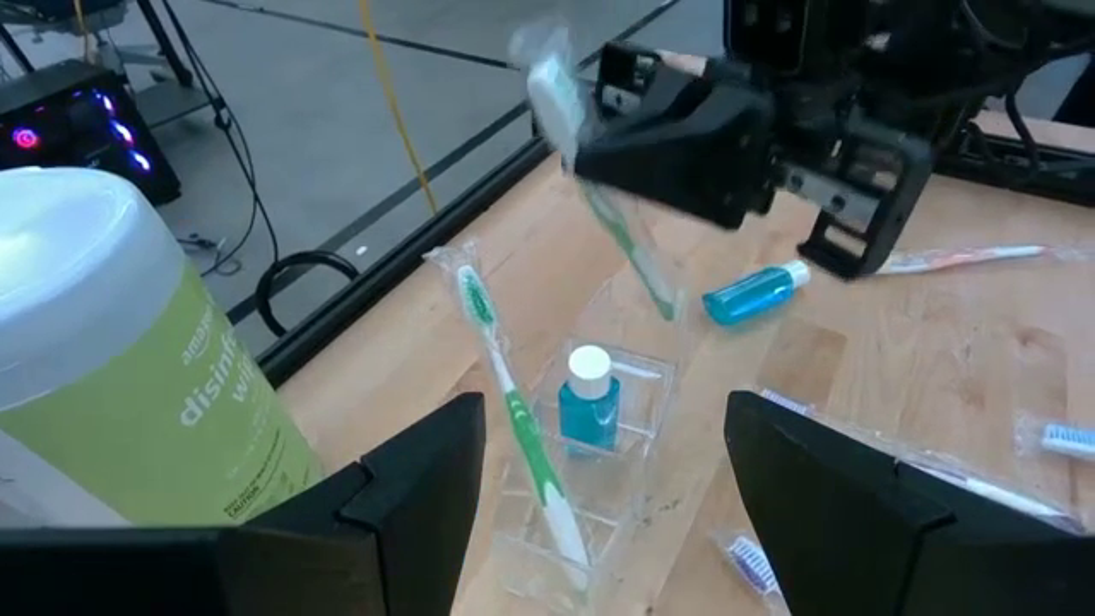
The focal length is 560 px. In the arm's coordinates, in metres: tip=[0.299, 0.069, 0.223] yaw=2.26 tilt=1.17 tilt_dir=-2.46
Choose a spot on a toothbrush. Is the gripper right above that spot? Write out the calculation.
Toothbrush: at (568, 105)
Going straight down, the gripper lands: below the picture
Error right in the picture ≈ -0.003 m
Error up in the picture ≈ 0.137 m
Picture right, in the arm's axes = (cos(yaw), sin(yaw)) = (cos(2.26), sin(2.26)) = (-0.636, 0.772)
Picture up, in the arm's axes = (-sin(yaw), cos(yaw)) = (-0.772, -0.636)
Move = error right × picture right + error up × picture up = -0.003 × (-0.636, 0.772) + 0.137 × (-0.772, -0.636) = (-0.104, -0.089) m
Goal = tip + move = (0.299, 0.069) + (-0.104, -0.089) = (0.195, -0.020) m
Length of the move = √((-0.104)² + (-0.089)²) = 0.137 m
Lined up (within 0.02 m)? 0.137 ≥ 0.02, so no
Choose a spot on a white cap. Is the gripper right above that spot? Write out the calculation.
White cap: at (591, 361)
Going straight down, the gripper lands: below the picture
Error right in the picture ≈ 0.011 m
Error up in the picture ≈ 0.141 m
Picture right, in the arm's axes = (cos(yaw), sin(yaw)) = (cos(2.26), sin(2.26)) = (-0.636, 0.772)
Picture up, in the arm's axes = (-sin(yaw), cos(yaw)) = (-0.772, -0.636)
Move = error right × picture right + error up × picture up = 0.011 × (-0.636, 0.772) + 0.141 × (-0.772, -0.636) = (-0.116, -0.081) m
Goal = tip + move = (0.299, 0.069) + (-0.116, -0.081) = (0.183, -0.012) m
Length of the move = √((-0.116)² + (-0.081)²) = 0.141 m
Lined up (within 0.02 m)? 0.141 ≥ 0.02, so no
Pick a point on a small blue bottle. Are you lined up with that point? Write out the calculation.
Small blue bottle: at (765, 288)
Going straight down, the gripper lands: below the picture
Error right in the picture ≈ 0.156 m
Error up in the picture ≈ 0.263 m
Picture right, in the arm's axes = (cos(yaw), sin(yaw)) = (cos(2.26), sin(2.26)) = (-0.636, 0.772)
Picture up, in the arm's axes = (-sin(yaw), cos(yaw)) = (-0.772, -0.636)
Move = error right × picture right + error up × picture up = 0.156 × (-0.636, 0.772) + 0.263 × (-0.772, -0.636) = (-0.302, -0.047) m
Goal = tip + move = (0.299, 0.069) + (-0.302, -0.047) = (-0.003, 0.022) m
Length of the move = √((-0.302)² + (-0.047)²) = 0.306 m
Lined up (within 0.02 m)? 0.306 ≥ 0.02, so no
